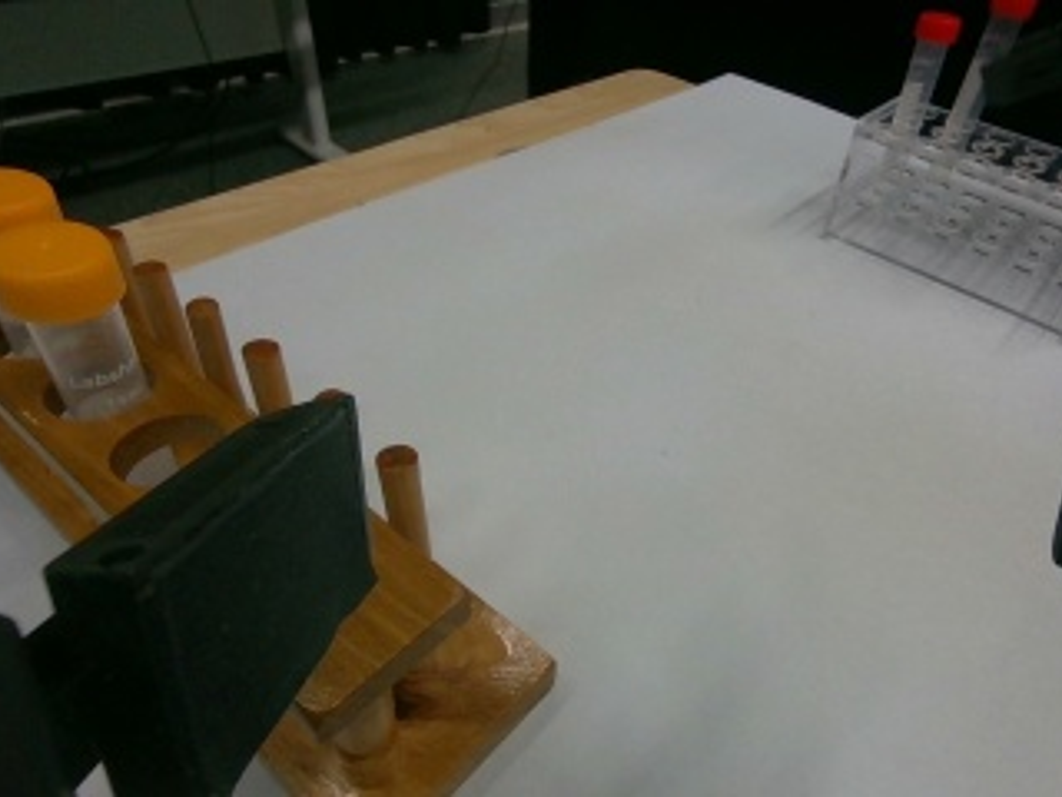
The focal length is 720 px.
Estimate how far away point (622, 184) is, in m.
0.472
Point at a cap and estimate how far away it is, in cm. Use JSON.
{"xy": [930, 34], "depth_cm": 38.3}
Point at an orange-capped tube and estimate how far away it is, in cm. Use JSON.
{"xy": [51, 260], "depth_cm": 13.7}
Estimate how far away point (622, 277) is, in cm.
38.7
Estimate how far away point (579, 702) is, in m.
0.210
